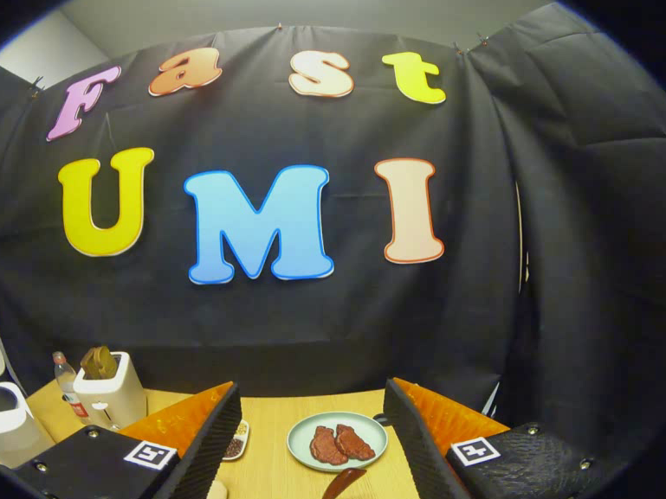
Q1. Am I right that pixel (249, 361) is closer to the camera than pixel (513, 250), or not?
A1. Yes

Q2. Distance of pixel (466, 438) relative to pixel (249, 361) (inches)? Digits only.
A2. 24.5

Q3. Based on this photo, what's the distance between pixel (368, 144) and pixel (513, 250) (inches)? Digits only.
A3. 20.7

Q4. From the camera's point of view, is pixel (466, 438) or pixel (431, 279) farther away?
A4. pixel (431, 279)

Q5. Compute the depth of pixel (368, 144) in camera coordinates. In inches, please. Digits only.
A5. 26.5

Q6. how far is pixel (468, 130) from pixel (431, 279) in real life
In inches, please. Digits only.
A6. 21.2

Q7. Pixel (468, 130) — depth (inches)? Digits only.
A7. 28.1

